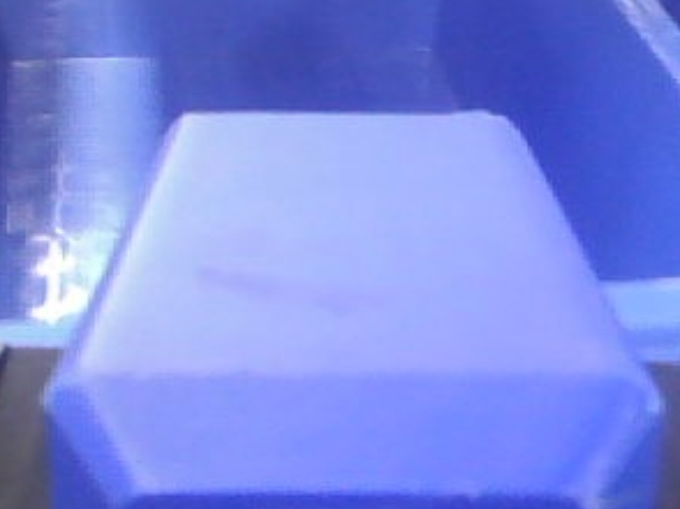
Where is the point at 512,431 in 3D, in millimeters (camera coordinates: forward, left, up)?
(79, -12, -12)

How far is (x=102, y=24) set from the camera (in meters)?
0.74

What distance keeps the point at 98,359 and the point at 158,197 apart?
0.03 metres

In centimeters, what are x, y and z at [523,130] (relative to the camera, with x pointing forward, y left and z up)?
(61.4, -9.9, 6.7)

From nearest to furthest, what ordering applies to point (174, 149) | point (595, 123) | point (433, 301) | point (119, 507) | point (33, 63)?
point (119, 507)
point (433, 301)
point (174, 149)
point (595, 123)
point (33, 63)

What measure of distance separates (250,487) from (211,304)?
0.02m

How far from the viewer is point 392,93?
73.5cm

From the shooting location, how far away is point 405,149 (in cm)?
12.6

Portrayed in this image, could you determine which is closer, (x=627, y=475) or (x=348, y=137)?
(x=627, y=475)

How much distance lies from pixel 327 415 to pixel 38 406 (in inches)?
1.56

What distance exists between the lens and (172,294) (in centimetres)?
9.4

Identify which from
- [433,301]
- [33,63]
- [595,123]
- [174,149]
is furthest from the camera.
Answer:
[33,63]

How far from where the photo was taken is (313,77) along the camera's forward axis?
29.44 inches

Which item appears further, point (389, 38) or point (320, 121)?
point (389, 38)

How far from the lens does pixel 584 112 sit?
53.4 centimetres

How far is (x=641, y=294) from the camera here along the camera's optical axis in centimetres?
34.2

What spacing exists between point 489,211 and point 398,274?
0.054 ft

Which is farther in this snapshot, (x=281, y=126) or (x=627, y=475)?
(x=281, y=126)

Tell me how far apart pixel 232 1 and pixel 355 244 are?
662 millimetres

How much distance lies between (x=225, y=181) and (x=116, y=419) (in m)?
0.04

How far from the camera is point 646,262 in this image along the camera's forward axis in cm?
47.7

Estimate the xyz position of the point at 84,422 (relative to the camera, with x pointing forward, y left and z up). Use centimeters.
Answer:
(8.1, 1.8, -1.2)

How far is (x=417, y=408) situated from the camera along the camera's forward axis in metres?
0.08
